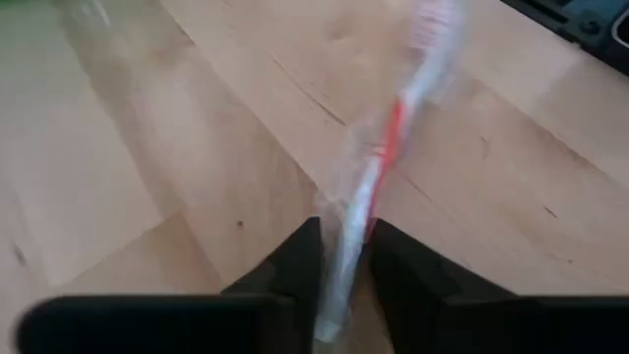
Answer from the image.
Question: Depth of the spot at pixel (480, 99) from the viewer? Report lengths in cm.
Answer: 11.2 cm

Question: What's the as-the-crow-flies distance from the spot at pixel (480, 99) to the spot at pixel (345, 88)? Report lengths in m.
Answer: 0.048 m

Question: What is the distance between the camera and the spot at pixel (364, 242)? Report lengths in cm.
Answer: 9.3 cm

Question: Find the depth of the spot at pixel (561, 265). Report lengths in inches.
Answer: 3.5 in

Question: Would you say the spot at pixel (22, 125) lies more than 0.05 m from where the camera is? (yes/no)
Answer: Yes

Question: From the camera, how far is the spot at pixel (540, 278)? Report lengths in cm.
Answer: 8.7 cm

